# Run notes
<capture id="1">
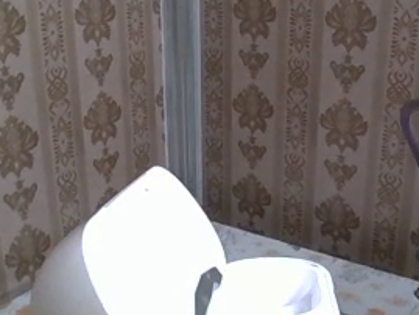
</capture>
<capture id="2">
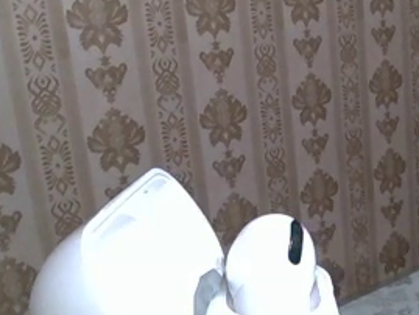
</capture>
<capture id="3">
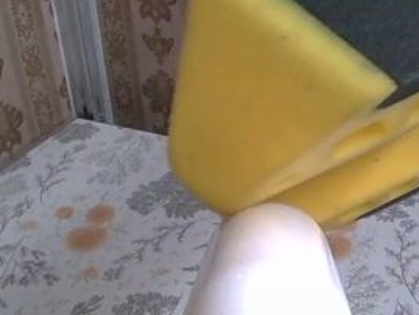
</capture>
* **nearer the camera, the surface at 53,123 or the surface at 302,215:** The surface at 302,215.
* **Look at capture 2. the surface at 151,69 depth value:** 709 millimetres.
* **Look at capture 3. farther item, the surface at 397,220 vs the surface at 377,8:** The surface at 397,220.
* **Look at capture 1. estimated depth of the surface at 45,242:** 786 millimetres.
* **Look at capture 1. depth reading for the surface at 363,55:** 752 millimetres.
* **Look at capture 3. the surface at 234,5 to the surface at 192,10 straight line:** 8 millimetres.
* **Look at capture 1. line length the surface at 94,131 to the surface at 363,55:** 363 millimetres.
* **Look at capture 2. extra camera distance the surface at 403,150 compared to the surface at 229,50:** 177 millimetres.
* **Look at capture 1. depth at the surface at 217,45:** 881 millimetres.
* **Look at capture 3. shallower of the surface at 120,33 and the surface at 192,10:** The surface at 192,10.
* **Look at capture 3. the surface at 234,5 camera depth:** 84 millimetres.
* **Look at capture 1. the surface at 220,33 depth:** 872 millimetres.
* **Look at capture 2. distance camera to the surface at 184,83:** 732 millimetres.
